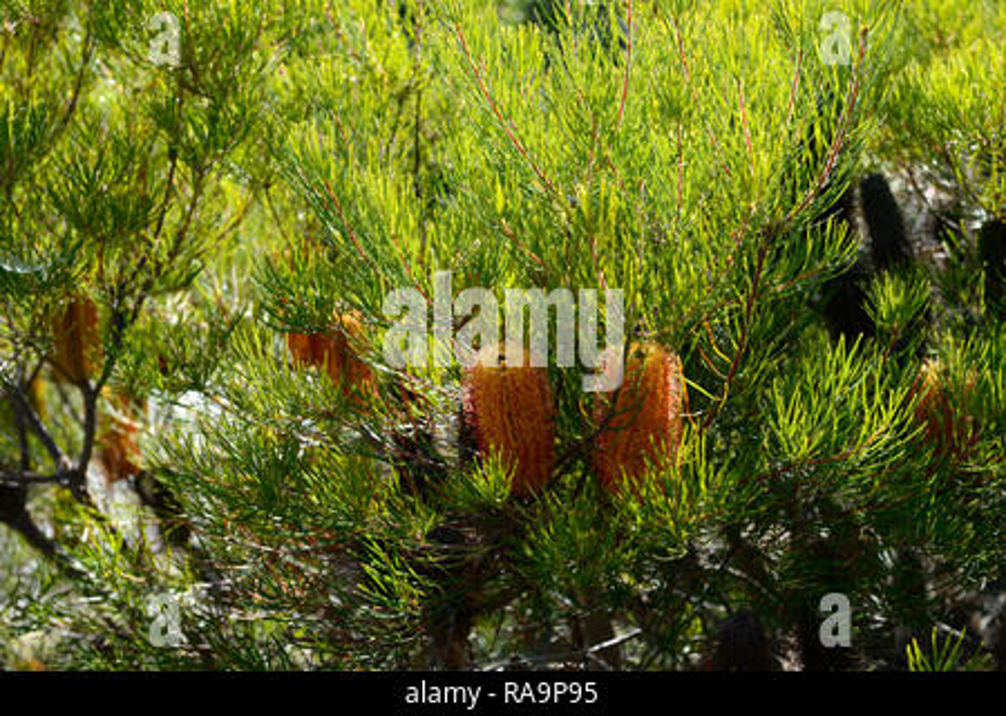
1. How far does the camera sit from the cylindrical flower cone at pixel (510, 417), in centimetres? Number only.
124.7
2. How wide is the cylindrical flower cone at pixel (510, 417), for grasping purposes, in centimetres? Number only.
7.3
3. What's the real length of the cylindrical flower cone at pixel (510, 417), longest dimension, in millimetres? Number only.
125
